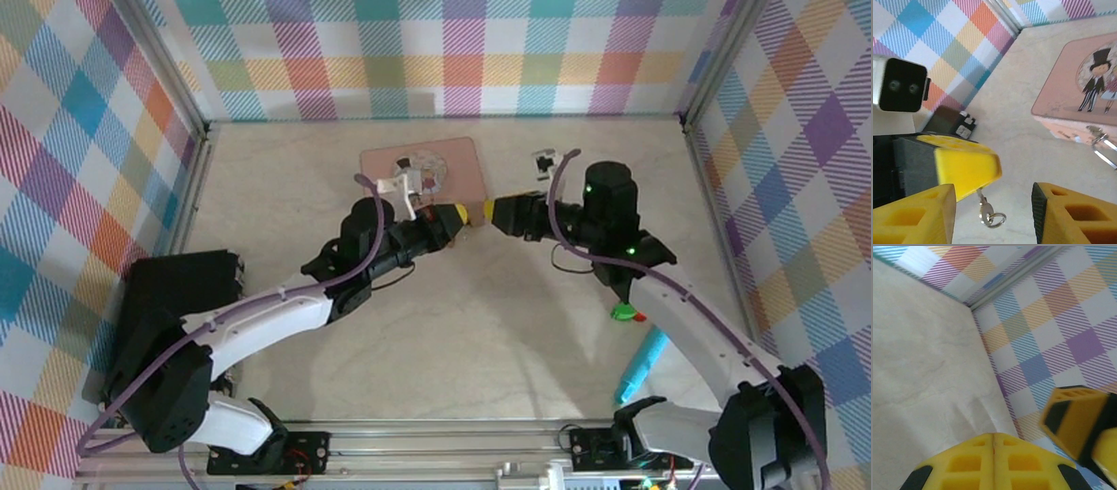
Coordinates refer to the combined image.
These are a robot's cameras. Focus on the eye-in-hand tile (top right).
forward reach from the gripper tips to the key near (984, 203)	0.033 m
